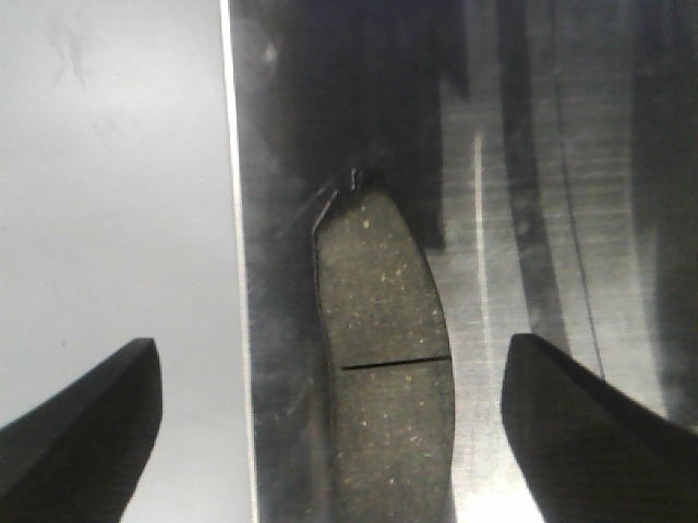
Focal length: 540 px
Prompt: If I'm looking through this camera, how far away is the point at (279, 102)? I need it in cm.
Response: approximately 17.4 cm

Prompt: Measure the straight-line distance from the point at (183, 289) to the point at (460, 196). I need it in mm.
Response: approximately 811 mm

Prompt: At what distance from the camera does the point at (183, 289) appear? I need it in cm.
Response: approximately 92.0 cm

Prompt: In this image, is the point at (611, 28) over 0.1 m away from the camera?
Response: yes

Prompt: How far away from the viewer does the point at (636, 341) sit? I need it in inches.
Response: approximately 6.9 in

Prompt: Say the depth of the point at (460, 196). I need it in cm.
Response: approximately 17.3 cm

